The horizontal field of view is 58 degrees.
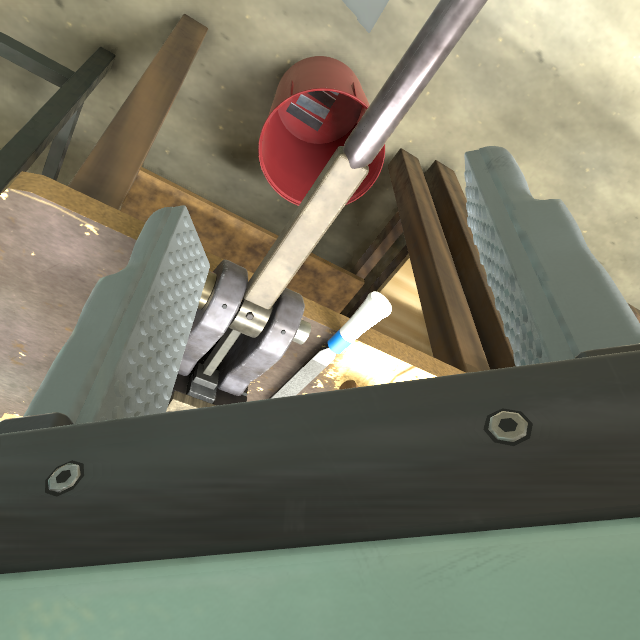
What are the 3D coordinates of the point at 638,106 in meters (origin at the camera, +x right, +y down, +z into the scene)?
(0.726, -0.486, 1.305)

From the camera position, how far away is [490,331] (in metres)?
0.93

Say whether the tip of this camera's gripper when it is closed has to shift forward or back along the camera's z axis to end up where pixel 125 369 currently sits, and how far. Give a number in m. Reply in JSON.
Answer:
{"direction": "back", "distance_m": 0.044}

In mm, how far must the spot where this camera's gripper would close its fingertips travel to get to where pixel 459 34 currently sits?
228

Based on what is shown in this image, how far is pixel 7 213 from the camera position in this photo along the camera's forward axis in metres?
0.49

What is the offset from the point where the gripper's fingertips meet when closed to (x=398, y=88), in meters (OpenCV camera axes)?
(0.044, -0.109, 0.188)

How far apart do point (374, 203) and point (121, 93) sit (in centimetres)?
64.1

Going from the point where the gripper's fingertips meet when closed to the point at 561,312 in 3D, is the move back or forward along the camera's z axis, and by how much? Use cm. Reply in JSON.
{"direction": "back", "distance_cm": 6.2}

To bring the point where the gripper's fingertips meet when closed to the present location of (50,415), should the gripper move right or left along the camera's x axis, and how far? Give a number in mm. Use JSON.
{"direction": "left", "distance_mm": 44}

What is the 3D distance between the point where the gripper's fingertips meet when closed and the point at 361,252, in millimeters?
1413

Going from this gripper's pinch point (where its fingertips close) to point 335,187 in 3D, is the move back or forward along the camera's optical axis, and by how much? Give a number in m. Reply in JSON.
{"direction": "forward", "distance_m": 0.231}

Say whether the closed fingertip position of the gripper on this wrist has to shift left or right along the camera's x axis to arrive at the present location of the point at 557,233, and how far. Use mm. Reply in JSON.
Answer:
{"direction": "right", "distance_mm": 41}

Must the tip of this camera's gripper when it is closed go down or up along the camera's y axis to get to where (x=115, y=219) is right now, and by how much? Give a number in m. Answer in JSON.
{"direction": "up", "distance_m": 0.062}

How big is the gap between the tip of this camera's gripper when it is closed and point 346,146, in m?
0.23

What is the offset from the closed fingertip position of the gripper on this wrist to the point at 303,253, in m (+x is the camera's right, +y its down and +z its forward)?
(-0.014, -0.020, 0.264)

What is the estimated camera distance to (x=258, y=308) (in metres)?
0.45

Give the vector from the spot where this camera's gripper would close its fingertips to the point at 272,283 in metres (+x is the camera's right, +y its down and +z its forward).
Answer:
(-0.038, 0.001, 0.282)

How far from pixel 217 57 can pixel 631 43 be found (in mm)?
881

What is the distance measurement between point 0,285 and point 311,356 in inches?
12.13

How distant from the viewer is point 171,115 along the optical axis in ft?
4.26
